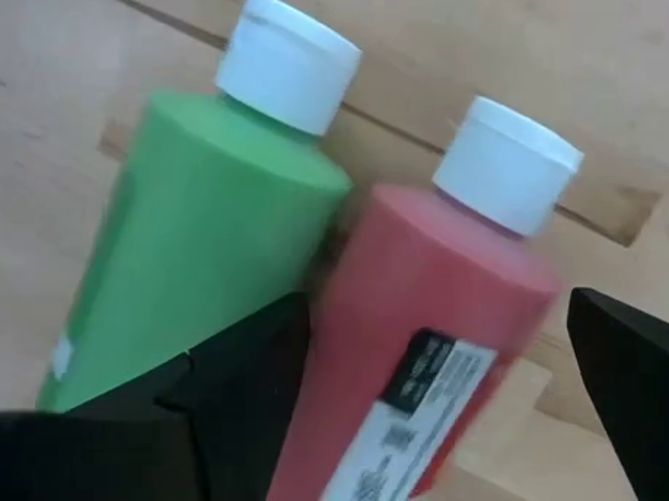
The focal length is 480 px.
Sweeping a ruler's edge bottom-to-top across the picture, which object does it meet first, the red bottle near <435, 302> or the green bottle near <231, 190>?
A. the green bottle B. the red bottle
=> B.
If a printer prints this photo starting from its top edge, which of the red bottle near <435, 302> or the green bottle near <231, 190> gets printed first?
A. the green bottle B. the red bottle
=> A.
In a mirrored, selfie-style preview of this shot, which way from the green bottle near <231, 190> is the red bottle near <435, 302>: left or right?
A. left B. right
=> A.
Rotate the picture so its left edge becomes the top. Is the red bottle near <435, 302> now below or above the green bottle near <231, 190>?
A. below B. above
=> A.
